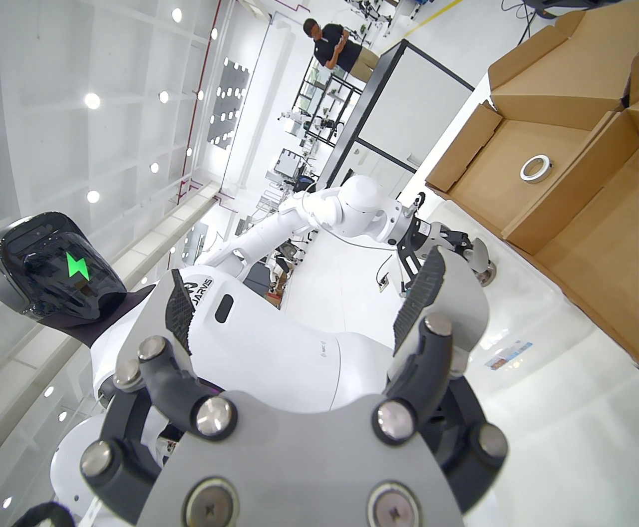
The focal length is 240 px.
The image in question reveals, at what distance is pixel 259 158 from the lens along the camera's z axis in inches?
257.96

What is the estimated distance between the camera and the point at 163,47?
4.615 m

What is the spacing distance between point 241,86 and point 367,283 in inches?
246.84

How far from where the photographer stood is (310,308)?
13.056 ft

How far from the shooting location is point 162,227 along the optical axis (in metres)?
6.115

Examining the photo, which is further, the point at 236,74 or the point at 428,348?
the point at 236,74

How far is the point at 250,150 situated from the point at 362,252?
501.9 centimetres

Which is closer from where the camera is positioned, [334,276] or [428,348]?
[428,348]

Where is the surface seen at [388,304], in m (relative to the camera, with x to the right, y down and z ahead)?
(0.694, 0.413, 2.024)

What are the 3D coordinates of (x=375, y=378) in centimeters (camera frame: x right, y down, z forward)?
(13.7, 24.4, 47.2)

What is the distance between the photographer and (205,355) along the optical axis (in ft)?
1.268

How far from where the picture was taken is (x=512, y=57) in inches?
18.03

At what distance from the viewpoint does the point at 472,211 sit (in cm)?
48.3

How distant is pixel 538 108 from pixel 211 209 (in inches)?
282.01

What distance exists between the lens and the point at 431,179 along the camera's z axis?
0.599m

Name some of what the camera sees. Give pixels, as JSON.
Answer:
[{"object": "silver ring", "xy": [536, 168]}]

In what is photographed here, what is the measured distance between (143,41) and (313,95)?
361.1 centimetres

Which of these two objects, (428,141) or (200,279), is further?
(428,141)
